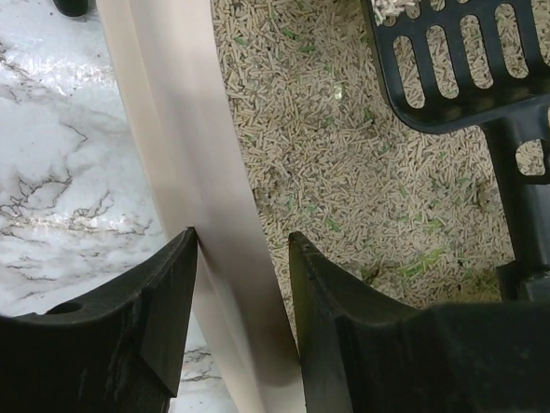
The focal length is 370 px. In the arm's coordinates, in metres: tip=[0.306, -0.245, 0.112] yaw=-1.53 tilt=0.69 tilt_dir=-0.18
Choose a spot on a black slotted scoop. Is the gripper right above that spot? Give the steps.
Black slotted scoop: pixel (509, 109)
Where the gripper would land: (242, 239)
Error right in the image ≈ 0.112 m
Error up in the image ≈ 0.052 m
Image right, in the arm's axes = (cos(yaw), sin(yaw)) = (cos(-1.53), sin(-1.53)) = (0.041, -0.999)
Image up, in the arm's axes = (-sin(yaw), cos(yaw)) = (0.999, 0.041)
Move = error right × image right + error up × image up = 0.112 × (0.041, -0.999) + 0.052 × (0.999, 0.041) = (0.057, -0.110) m
Goal = tip + move = (0.306, -0.245) + (0.057, -0.110) = (0.363, -0.355) m
Length of the move = √(0.057² + (-0.110)²) = 0.124 m
Lined up (within 0.02 m)? 0.124 ≥ 0.02, so no
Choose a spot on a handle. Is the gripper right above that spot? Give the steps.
Handle: pixel (528, 194)
Where the gripper would land: (242, 239)
Error right in the image ≈ 0.120 m
Error up in the image ≈ 0.017 m
Image right, in the arm's axes = (cos(yaw), sin(yaw)) = (cos(-1.53), sin(-1.53)) = (0.041, -0.999)
Image up, in the arm's axes = (-sin(yaw), cos(yaw)) = (0.999, 0.041)
Move = error right × image right + error up × image up = 0.120 × (0.041, -0.999) + 0.017 × (0.999, 0.041) = (0.022, -0.119) m
Goal = tip + move = (0.306, -0.245) + (0.022, -0.119) = (0.328, -0.364) m
Length of the move = √(0.022² + (-0.119)²) = 0.121 m
Lined up (within 0.02 m)? 0.121 ≥ 0.02, so no
